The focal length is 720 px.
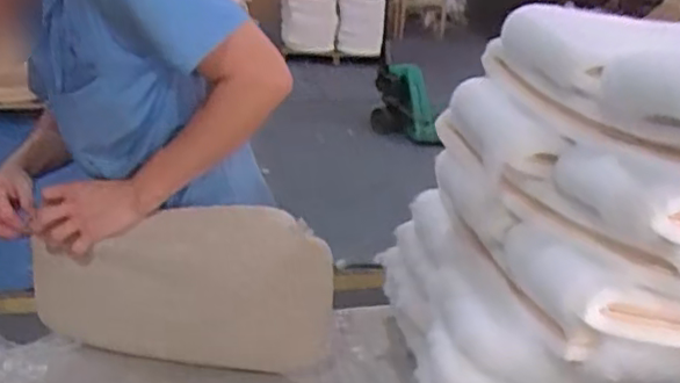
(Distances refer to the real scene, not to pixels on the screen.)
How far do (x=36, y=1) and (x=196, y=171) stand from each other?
0.301 m

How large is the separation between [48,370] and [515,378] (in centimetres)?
64.0

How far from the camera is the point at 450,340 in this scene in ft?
2.837

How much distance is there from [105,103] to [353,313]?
538 mm

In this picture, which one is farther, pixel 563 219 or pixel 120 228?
pixel 120 228

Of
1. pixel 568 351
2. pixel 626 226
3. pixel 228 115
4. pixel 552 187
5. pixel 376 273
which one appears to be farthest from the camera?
pixel 376 273

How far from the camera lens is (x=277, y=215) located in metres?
0.980

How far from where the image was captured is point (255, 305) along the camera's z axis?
0.988m

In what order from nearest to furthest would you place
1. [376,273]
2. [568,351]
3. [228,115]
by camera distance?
1. [568,351]
2. [228,115]
3. [376,273]

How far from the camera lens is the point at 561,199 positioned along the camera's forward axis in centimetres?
79.7

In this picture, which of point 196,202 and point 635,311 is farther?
point 196,202

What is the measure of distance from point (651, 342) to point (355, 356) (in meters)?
0.497

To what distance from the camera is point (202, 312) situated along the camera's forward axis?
3.302 ft

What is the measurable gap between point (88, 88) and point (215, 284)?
1.044 ft

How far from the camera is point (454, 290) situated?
889 mm

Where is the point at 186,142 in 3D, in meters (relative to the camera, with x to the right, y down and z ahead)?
(-0.214, -0.069, 0.997)

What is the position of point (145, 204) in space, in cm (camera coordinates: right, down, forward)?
(-27.1, 1.9, 99.3)

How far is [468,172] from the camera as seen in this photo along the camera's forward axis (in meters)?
0.998

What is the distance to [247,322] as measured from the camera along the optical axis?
3.283ft

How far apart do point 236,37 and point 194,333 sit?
42.5 cm

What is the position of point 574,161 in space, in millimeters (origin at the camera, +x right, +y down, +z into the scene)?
(249, -31, 773)

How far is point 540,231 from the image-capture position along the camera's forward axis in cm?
78.3

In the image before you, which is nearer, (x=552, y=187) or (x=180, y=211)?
(x=552, y=187)
